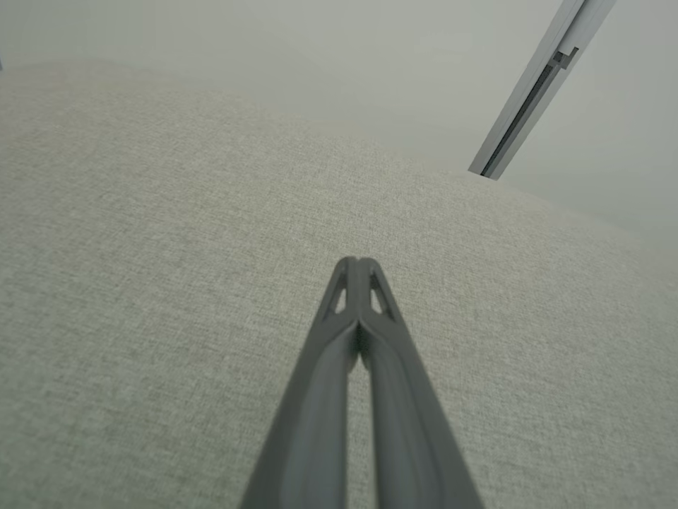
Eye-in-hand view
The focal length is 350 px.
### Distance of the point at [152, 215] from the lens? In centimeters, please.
20.1 cm

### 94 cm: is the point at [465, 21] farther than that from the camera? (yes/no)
no

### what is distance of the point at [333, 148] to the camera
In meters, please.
0.326 m

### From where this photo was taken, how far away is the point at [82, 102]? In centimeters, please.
28.4 cm

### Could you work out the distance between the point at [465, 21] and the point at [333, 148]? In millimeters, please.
385 mm

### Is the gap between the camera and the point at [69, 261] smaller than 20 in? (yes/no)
yes

